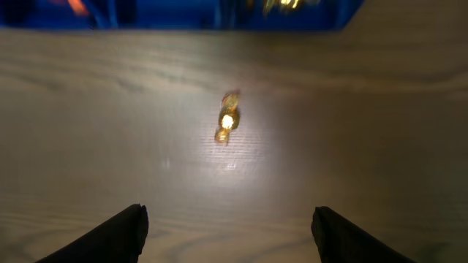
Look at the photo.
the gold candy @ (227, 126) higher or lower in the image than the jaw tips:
higher
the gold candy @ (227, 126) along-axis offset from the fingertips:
162 mm
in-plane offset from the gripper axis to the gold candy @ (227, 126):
left: 9 mm, down: 43 mm
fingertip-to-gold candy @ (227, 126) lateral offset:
left: 9 mm
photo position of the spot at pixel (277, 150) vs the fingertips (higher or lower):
higher
